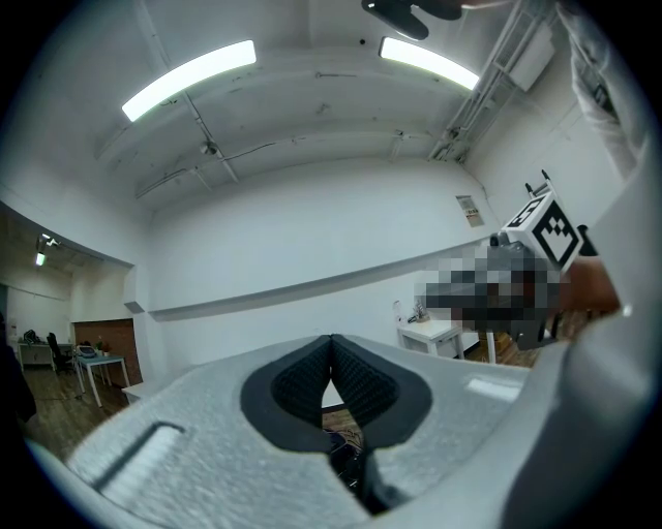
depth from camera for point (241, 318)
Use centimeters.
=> 158.6 cm
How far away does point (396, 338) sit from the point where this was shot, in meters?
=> 1.598 m
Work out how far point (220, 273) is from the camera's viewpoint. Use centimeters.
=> 155.7 cm
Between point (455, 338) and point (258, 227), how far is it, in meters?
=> 2.839 m
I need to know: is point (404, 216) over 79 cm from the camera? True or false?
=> true
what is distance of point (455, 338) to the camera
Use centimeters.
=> 159.4 cm
